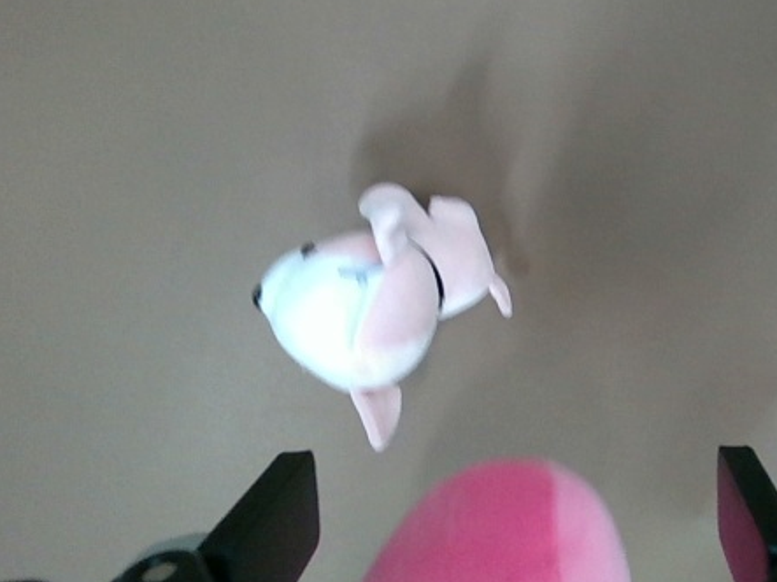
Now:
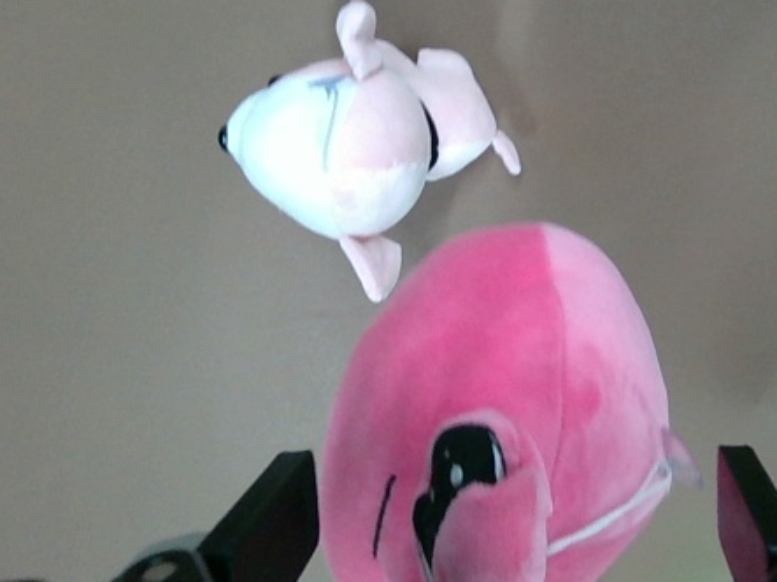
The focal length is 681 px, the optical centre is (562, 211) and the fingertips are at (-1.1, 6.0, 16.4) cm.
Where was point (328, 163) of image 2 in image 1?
[354, 343]
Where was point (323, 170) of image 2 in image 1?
[348, 348]
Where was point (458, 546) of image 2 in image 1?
out of view
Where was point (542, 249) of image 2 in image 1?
[550, 516]
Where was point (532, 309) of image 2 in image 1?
out of view
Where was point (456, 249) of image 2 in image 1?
[469, 480]
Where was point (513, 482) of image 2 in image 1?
out of view
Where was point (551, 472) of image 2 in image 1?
out of view
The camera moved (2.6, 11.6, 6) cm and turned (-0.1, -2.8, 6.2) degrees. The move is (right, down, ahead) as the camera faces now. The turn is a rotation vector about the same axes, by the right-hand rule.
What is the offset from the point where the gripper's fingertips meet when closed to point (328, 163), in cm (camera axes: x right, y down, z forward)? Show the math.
In image 1: (354, 343)
Lens distortion: small
Without the rotation = (354, 343) rotated by (0.1, 2.8, -6.2) degrees = (405, 360)
Disparity in y = 360 - 163 = 197 px
Pixels from centre = 360 - 211 = 149 px
Depth = (focal length * move down - pixels from centre * move ahead) / disparity = (681 * 11.6 - 149 * 6) / 197 = (7899.6 - 894) / 197 = 7005.6 / 197 = 35.6 cm
Right of the camera = (x - centre x) * depth / focal length = (328 - 562) * 35.6 / 681 = -12.2 cm
Down from the camera = (y - centre y) * depth / focal length = (163 - 211) * 35.6 / 681 = -2.5 cm
From the fingertips = (right, down, depth) - fingertips = (-12.2, -2.5, 35.6) - (-1.1, 6.0, 16.4) = (-11.1, -8.5, 19.2) cm
Between the fingers? no
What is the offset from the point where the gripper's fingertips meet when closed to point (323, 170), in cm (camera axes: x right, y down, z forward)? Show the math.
In image 1: (348, 348)
Lens distortion: small
Without the rotation = (348, 348) rotated by (0.1, 2.8, -6.2) degrees = (400, 365)
Disparity in y = 365 - 170 = 195 px
Pixels from centre = 365 - 211 = 154 px
Depth = (focal length * move down - pixels from centre * move ahead) / disparity = (681 * 11.6 - 154 * 6) / 195 = (7899.6 - 924) / 195 = 6975.6 / 195 = 35.8 cm
Right of the camera = (x - centre x) * depth / focal length = (323 - 562) * 35.8 / 681 = -12.6 cm
Down from the camera = (y - centre y) * depth / focal length = (170 - 211) * 35.8 / 681 = -2.2 cm
From the fingertips = (right, down, depth) - fingertips = (-12.6, -2.2, 35.8) - (-1.1, 6.0, 16.4) = (-11.5, -8.2, 19.4) cm
Between the fingers? no
